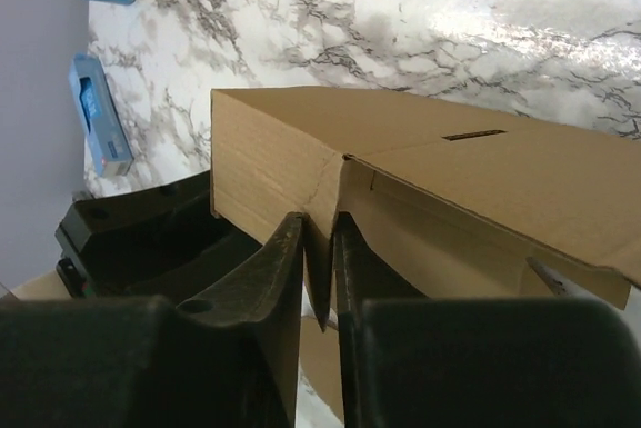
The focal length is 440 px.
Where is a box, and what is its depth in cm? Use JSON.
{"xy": [109, 147], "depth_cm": 51.2}
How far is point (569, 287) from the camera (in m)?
0.192
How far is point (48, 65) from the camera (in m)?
0.604
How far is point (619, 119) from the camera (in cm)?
17.4
